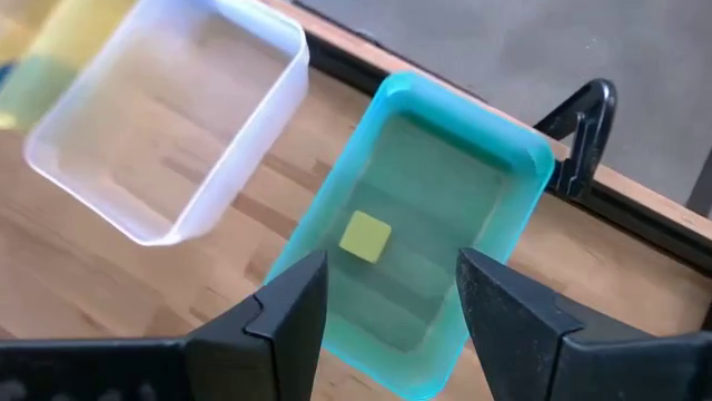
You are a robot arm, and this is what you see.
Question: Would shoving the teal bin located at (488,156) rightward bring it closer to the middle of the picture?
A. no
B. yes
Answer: A

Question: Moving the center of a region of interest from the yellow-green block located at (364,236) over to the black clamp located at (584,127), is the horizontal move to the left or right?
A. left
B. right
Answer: B

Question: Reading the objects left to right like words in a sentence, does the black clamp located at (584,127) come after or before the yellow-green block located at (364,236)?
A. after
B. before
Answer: A

